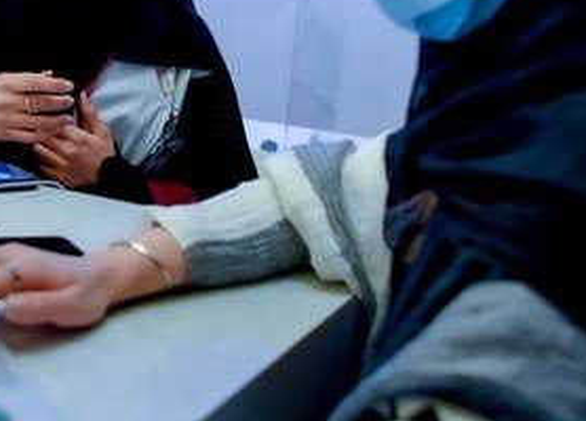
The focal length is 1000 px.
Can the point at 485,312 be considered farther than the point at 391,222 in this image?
No

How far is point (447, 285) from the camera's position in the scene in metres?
0.68

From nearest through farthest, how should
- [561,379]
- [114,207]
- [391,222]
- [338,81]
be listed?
[561,379], [391,222], [114,207], [338,81]

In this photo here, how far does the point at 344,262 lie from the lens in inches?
39.9

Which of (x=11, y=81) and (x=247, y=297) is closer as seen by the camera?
(x=247, y=297)

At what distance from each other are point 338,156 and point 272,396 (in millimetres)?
324

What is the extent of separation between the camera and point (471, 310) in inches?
24.7

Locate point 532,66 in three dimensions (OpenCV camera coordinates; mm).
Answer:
(178, -109, 761)

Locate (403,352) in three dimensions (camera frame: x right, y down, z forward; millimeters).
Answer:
(67, 87, 636)

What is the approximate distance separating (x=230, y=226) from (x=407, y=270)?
0.82ft

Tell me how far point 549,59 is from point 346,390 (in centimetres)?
44

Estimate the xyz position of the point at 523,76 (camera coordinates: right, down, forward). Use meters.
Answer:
(0.17, -0.10, 0.75)

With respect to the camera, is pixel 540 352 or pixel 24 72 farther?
pixel 24 72

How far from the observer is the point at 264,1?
101 inches

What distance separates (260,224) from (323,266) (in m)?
0.08

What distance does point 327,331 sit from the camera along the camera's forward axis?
0.96 meters

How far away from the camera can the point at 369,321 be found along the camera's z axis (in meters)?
1.05

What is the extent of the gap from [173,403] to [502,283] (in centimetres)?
25

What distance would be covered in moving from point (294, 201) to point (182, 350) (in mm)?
263

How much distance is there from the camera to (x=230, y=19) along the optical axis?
8.42 ft

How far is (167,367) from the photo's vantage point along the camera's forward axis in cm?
79

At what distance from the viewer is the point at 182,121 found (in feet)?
5.70

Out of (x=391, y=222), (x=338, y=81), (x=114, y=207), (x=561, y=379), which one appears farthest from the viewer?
(x=338, y=81)
